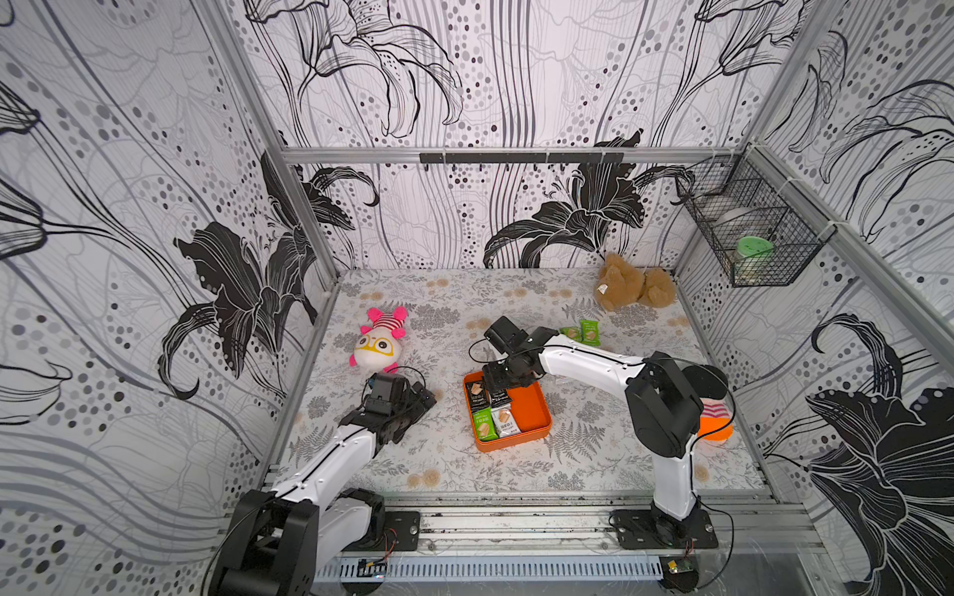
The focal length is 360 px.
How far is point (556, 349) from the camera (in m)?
0.637
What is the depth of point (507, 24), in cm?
74.1
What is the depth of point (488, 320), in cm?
110.6
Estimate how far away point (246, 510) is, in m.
0.425
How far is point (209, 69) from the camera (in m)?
0.717
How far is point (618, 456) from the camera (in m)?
0.849
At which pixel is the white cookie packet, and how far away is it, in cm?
(507, 425), 87.0 cm
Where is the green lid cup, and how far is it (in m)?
(752, 256), 0.730 m
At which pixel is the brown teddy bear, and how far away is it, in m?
(621, 285), 1.069 m
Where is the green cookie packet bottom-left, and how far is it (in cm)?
(485, 425), 86.8 cm
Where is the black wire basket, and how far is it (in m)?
(762, 234), 0.831 m
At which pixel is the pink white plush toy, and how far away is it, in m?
(378, 346), 0.961 m
